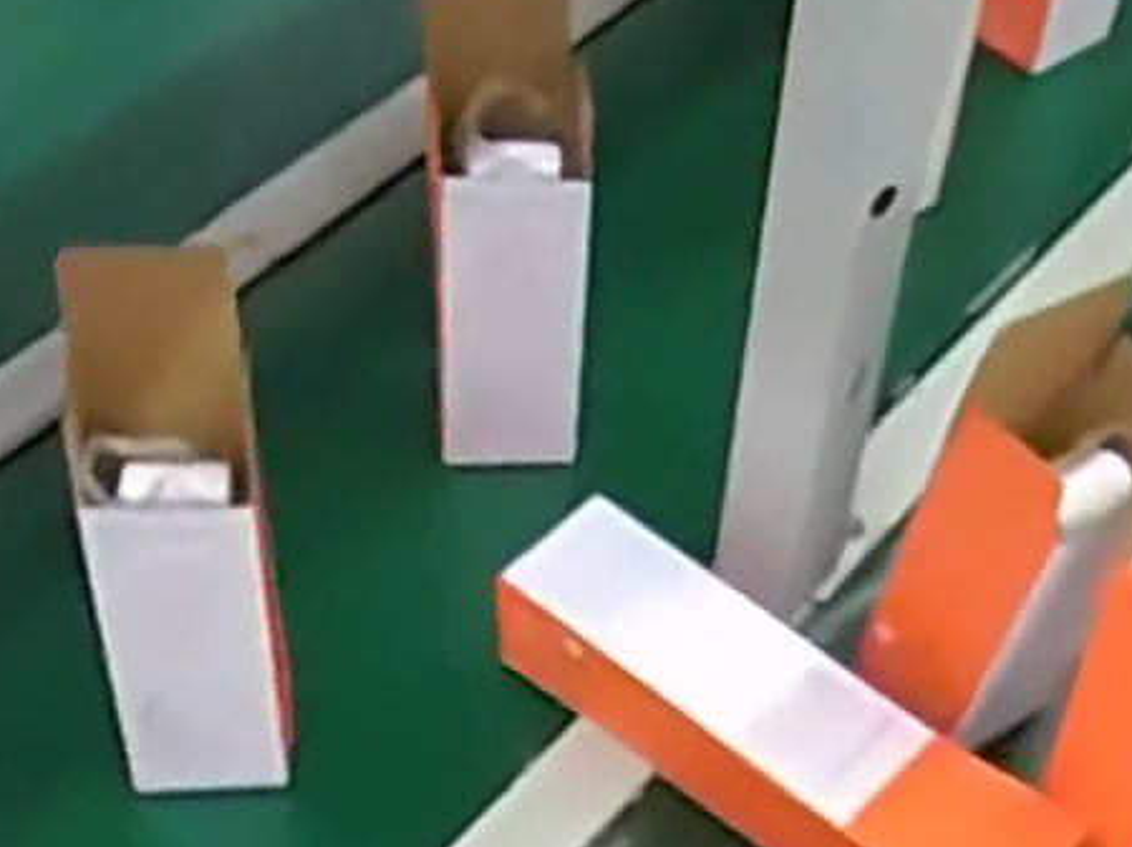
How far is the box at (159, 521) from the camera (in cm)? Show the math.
Edge pixels: (135, 246), (207, 793)
Physical size ~ 20.9 cm
Apparent size = sqrt((207 - 135)**2 + (793 - 246)**2) = 552 px
Focal length ~ 2000 px
Depth = focal length * physical size / apparent size = 2000 * 20.9 / 552 = 75.7 cm
